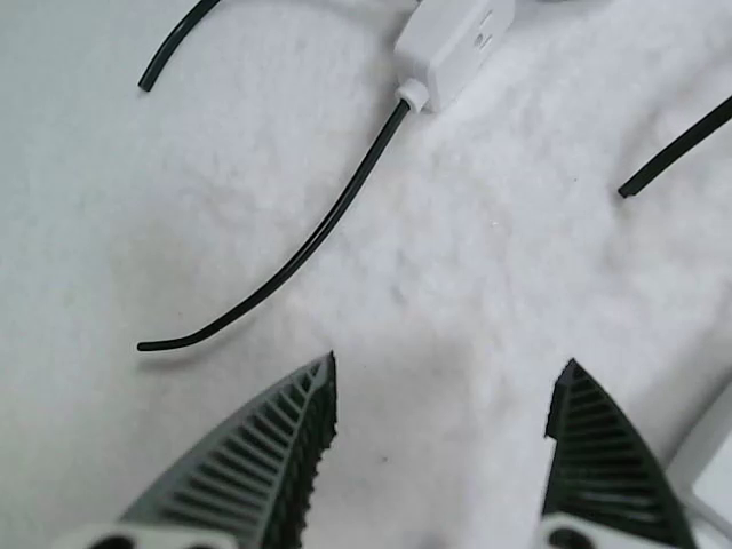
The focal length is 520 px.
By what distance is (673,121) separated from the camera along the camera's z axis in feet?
0.501

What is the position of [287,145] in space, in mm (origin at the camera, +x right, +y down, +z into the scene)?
(-23, -42, 177)

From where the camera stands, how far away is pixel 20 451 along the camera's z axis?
0.551 ft

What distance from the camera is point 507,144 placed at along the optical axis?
16.1 cm

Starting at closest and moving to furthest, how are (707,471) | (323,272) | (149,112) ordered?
(707,471) < (323,272) < (149,112)

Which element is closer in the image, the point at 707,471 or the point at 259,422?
the point at 259,422

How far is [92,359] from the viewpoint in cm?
17.1

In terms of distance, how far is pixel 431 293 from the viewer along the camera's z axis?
0.506 feet

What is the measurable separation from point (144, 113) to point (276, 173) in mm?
59

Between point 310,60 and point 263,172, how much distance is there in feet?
0.146

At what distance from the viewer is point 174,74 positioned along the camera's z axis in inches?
7.64

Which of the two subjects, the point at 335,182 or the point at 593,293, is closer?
the point at 593,293

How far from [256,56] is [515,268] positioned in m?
0.119

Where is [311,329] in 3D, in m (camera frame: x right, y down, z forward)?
(-0.013, 0.019, 0.159)

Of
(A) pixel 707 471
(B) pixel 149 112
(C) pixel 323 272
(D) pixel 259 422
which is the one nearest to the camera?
(D) pixel 259 422

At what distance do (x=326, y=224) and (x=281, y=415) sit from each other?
7.1 centimetres

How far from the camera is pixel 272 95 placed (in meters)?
0.184

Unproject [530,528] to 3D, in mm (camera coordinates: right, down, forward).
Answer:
(45, 67, 134)

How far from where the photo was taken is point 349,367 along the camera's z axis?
6.04 inches

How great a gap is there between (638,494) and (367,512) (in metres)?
0.077

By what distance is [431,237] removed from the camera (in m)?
0.159

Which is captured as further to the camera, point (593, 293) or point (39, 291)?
point (39, 291)

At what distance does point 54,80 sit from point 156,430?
0.143 metres
